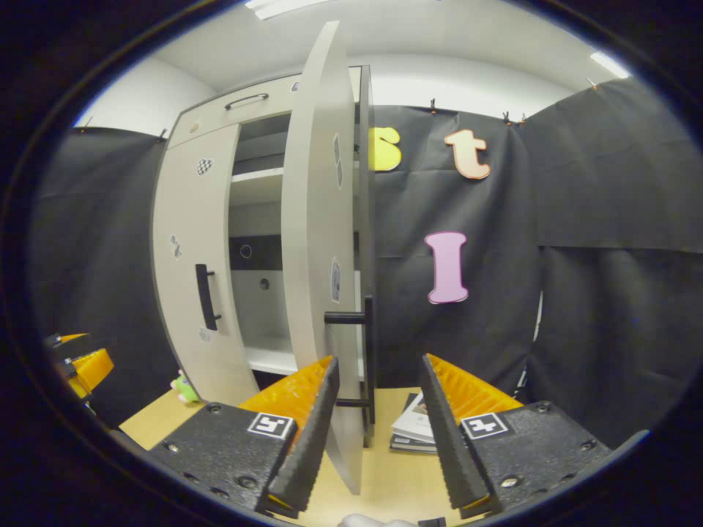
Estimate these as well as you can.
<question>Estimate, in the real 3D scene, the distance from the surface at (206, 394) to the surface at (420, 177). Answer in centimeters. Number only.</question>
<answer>114.9</answer>
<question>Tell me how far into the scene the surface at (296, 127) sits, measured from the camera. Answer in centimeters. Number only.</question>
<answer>11.8</answer>
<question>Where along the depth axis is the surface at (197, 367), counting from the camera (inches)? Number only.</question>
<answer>18.4</answer>
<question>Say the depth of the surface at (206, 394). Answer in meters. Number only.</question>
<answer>0.487</answer>
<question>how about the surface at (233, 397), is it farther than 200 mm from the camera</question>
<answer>yes</answer>
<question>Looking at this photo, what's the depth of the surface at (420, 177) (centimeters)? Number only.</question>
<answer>86.8</answer>
